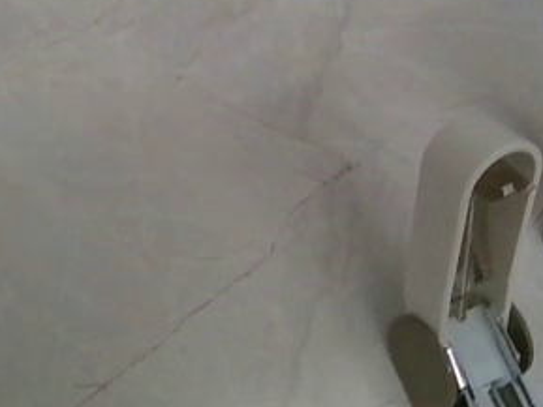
Between the spot at <534, 105> and the spot at <230, 150>, the one that comes first in depth is the spot at <230, 150>.
In this image, the depth of the open beige stapler located at <476, 306> is roughly 19.5 cm.
The distance from the camera to the spot at <113, 62> is 21.7 cm.
From where the picture was taken, the spot at <493, 404> is about 19.6 cm away.
The camera depth at the spot at <309, 237> is 21.8 cm.
The distance separating the spot at <309, 237> and the spot at <534, 105> is roughly 9.6 cm.
The camera depth at the spot at <331, 218> is 22.2 cm.
The camera sees the spot at <160, 0> at a depth of 22.8 cm.
